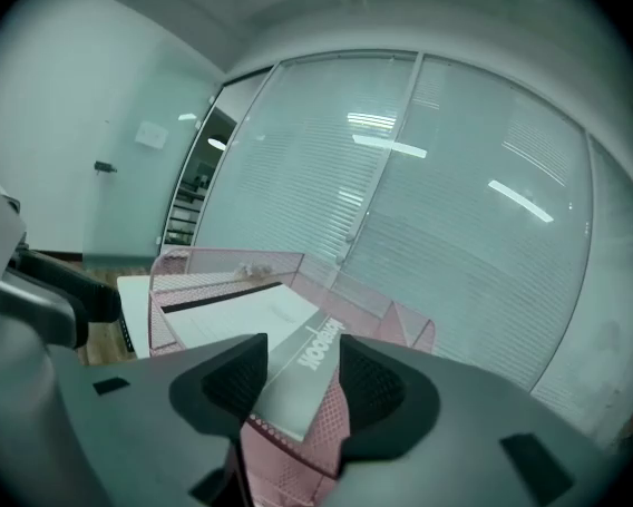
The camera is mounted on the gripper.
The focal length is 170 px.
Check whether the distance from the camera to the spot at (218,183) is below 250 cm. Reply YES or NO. YES
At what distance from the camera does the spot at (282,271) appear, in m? 0.338
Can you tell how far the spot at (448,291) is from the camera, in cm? 52.0
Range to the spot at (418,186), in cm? 57.7
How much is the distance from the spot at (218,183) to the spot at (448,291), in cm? 144.8
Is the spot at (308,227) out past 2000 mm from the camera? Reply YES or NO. NO
